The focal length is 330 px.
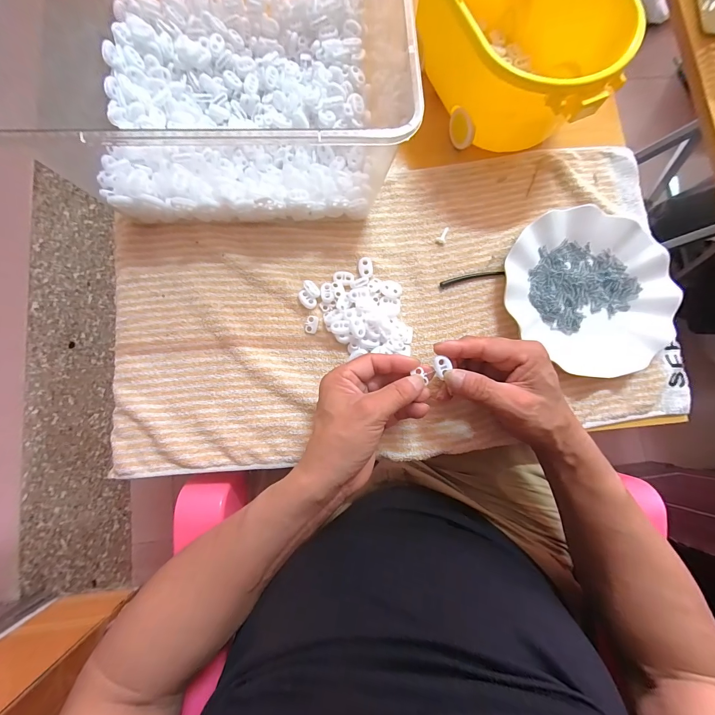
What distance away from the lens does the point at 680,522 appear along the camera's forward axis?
0.492 m

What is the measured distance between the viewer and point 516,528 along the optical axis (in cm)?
38.2

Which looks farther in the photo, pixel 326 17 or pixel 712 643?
pixel 326 17

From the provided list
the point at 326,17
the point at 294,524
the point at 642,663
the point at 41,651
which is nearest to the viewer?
the point at 294,524

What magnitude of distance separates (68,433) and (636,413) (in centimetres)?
108.6

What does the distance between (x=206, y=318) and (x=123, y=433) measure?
139mm

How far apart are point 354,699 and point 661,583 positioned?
0.258 meters

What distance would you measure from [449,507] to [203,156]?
474 mm

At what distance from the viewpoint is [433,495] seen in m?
0.394

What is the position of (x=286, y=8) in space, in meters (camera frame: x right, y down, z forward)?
(-0.080, -0.389, 0.368)

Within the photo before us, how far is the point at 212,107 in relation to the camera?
1.193 feet

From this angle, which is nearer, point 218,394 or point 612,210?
point 218,394

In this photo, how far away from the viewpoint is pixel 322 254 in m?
0.365

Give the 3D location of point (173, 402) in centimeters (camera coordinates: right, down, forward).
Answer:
(-18.6, 4.6, 32.5)

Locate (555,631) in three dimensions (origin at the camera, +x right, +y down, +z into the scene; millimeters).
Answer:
(157, 219, 265)

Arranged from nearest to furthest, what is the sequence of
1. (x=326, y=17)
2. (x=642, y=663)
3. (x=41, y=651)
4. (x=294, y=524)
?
(x=294, y=524), (x=642, y=663), (x=326, y=17), (x=41, y=651)

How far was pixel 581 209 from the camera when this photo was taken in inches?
14.60

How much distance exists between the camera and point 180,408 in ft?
1.062

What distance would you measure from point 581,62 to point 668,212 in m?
0.708

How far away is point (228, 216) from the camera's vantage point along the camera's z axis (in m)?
0.333

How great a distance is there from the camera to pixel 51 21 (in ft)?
2.956

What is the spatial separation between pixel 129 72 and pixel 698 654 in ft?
2.395
